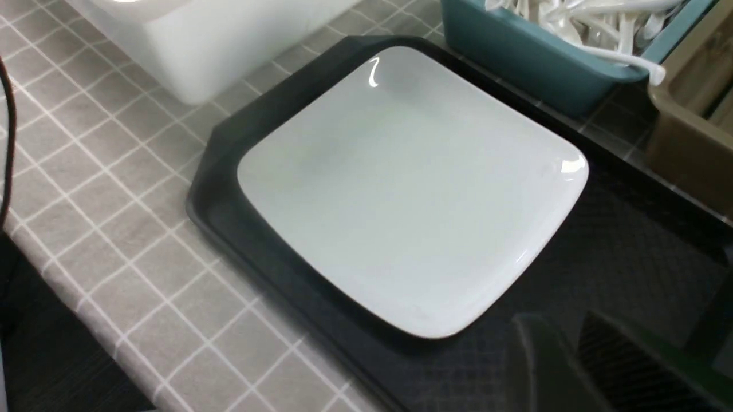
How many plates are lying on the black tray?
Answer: There is one plate on the black tray.
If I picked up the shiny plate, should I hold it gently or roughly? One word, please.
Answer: Gently
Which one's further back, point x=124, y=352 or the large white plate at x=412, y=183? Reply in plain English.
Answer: The large white plate at x=412, y=183 lies farther out.
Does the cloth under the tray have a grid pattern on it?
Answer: Yes, it does.
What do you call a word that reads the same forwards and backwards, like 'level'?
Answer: A word like that is called a palindrome.
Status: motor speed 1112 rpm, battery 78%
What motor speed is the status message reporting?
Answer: 1112 rpm
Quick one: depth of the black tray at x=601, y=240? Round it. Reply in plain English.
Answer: The camera is 17 in from the black tray at x=601, y=240.
